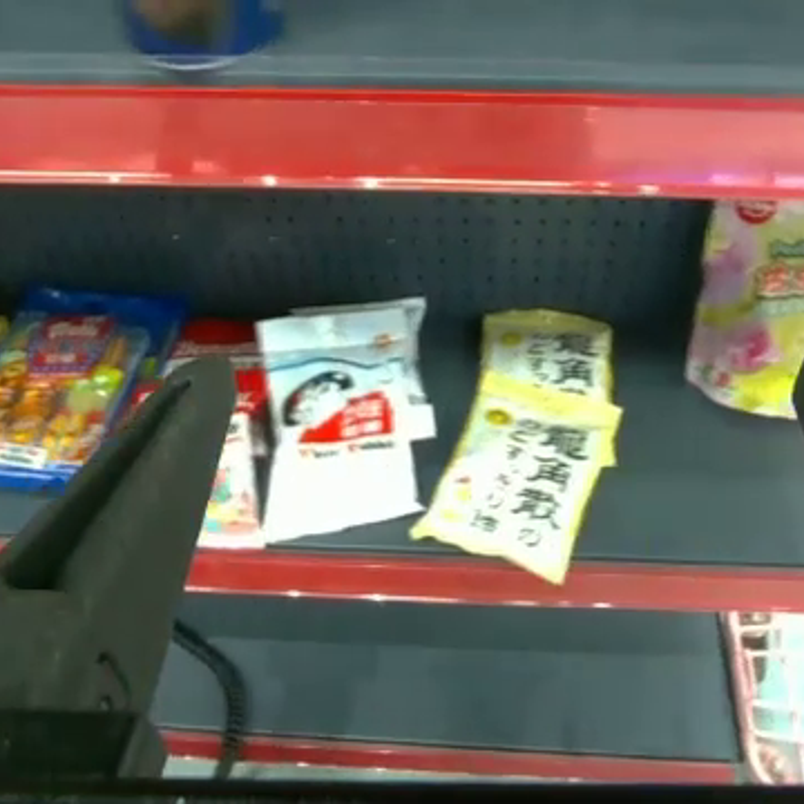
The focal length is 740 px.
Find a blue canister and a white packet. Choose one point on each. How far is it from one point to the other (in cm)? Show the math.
Blue canister: at (193, 34), depth: about 29.8 cm
White packet: at (336, 356), depth: about 70.9 cm
Difference across the image: about 10.4 cm
Depth difference = 70.9 - 29.8 = 41.1 cm
Distance = sqrt(difference across the image^2 + depth difference^2) = sqrt(10.4^2 + 41.1^2) = 42.4 cm
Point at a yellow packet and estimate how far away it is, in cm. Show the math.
Location: (534, 450)
Edges: (458, 448), (586, 502)
Span in pixels = sqrt((586 - 458)^2 + (502 - 448)^2) = 139 px
Physical span: about 12.3 cm
Depth = focal length * physical span / span in pixels = 740 * 12.3 / 139 = 65.5 cm
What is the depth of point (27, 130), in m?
0.315
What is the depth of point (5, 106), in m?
0.312
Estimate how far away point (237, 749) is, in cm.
92.1
